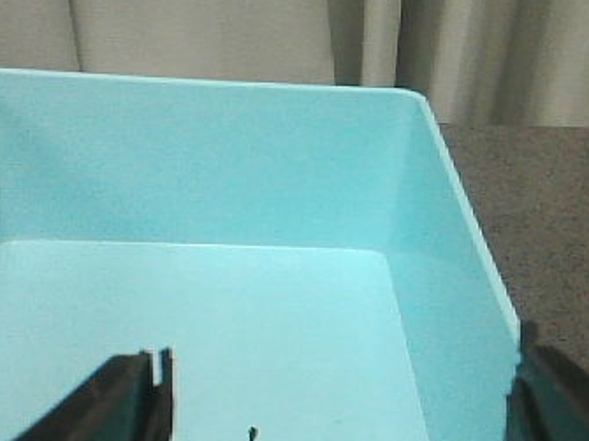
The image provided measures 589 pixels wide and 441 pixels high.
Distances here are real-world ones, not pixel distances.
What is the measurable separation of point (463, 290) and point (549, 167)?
1.009ft

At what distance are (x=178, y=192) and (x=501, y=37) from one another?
0.333 meters

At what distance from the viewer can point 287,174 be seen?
0.473 metres

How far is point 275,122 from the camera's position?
456 mm

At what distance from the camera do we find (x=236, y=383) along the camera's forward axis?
404 mm

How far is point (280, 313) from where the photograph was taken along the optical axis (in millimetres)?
449

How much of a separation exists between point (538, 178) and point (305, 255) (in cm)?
20.7

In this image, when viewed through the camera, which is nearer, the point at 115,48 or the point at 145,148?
the point at 145,148

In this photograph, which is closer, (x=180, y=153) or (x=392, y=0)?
(x=180, y=153)

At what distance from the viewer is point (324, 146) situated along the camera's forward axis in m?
0.465

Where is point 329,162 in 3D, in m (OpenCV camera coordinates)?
(0.019, -0.032, 0.470)

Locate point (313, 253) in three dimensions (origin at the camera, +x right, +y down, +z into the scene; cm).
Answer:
(1.1, 1.9, 49.7)

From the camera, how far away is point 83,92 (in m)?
0.446

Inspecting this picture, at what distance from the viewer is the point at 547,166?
62.1 cm

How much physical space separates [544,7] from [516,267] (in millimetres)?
258

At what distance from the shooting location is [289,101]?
1.476 ft

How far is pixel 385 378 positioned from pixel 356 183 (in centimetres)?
11.8

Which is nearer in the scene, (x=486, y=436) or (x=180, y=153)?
(x=486, y=436)

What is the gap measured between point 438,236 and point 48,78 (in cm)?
21.3

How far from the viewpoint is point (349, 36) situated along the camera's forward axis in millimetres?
652

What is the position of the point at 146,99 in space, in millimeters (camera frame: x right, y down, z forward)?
(-76, -63, 448)

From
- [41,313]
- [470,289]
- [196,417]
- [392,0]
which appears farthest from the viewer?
[392,0]

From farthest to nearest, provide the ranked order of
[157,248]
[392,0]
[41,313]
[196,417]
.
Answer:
[392,0]
[157,248]
[41,313]
[196,417]
